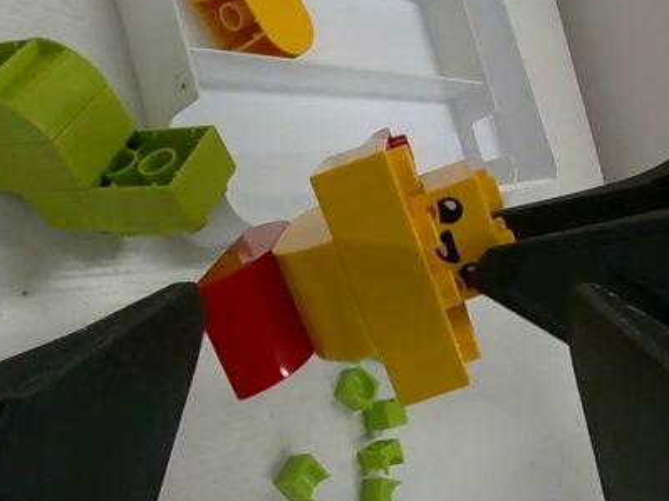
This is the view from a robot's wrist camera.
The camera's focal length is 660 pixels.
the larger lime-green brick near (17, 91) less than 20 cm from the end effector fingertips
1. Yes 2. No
1
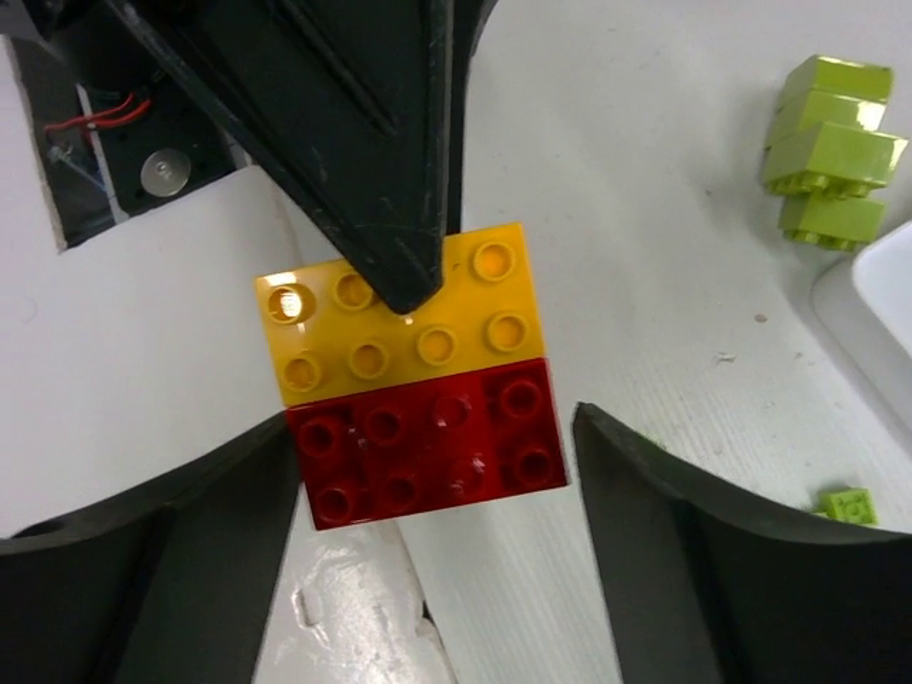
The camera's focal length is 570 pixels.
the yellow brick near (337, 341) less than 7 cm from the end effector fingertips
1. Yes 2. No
1
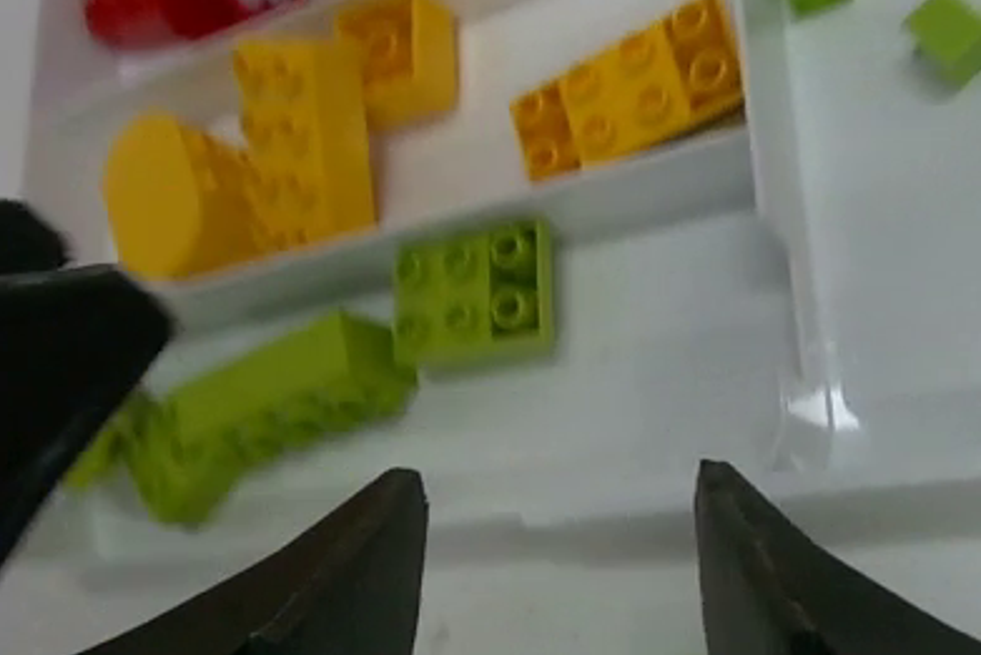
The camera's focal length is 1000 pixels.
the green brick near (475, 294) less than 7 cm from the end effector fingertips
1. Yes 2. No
2
